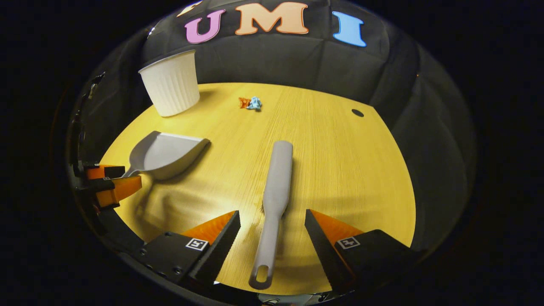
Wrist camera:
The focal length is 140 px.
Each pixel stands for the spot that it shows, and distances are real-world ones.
Give an estimate of the distance between pixel <339, 171> and pixel <228, 72>.
0.663 metres.
Give an estimate of the distance between pixel <211, 109> and pixel <293, 246>.
0.448 metres.
Give an estimate of the distance between pixel <177, 232> and pixel <286, 72>.
0.688 metres.
Which is the far one, pixel <286, 72> or pixel <294, 227>?
Pixel <286, 72>.
Who's farther from the camera here, pixel <228, 72> or pixel <177, 232>?
Pixel <228, 72>.
Estimate depth: pixel <293, 246>.
0.158 metres.
